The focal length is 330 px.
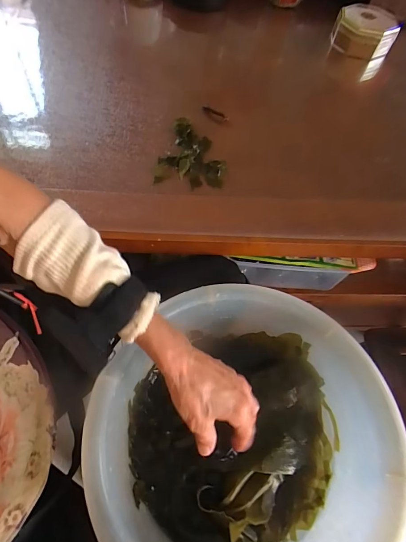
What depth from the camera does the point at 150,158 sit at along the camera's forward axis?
49.1 cm

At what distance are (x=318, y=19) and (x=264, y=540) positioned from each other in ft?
3.80

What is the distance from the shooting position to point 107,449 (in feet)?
1.06

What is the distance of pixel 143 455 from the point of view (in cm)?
39.3

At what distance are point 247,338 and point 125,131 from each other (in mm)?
371

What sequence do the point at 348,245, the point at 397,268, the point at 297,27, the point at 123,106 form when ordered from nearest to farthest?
1. the point at 348,245
2. the point at 123,106
3. the point at 397,268
4. the point at 297,27

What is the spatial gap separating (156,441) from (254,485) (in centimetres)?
12.3

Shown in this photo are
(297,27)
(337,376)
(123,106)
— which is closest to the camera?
(337,376)

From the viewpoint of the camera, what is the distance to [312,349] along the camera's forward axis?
42.9cm

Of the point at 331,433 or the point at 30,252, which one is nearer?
the point at 30,252

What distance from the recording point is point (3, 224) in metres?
0.26

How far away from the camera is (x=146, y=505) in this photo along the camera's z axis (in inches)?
13.99

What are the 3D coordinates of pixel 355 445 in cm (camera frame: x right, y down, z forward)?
(18.2, 20.8, 39.3)

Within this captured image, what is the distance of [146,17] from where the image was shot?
812 millimetres

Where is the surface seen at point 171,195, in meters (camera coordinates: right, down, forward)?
(-0.044, -0.105, 0.454)

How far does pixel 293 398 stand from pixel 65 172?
0.44 meters

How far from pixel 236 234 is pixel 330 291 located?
0.30 meters

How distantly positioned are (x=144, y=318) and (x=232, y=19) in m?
0.98

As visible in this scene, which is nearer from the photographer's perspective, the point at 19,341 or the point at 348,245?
the point at 19,341

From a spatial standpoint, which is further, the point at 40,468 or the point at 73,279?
the point at 40,468

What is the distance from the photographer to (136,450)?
0.39 metres

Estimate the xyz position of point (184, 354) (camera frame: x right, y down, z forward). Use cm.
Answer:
(-1.7, 7.4, 29.1)

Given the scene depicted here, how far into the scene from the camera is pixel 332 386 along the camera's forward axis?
425 mm
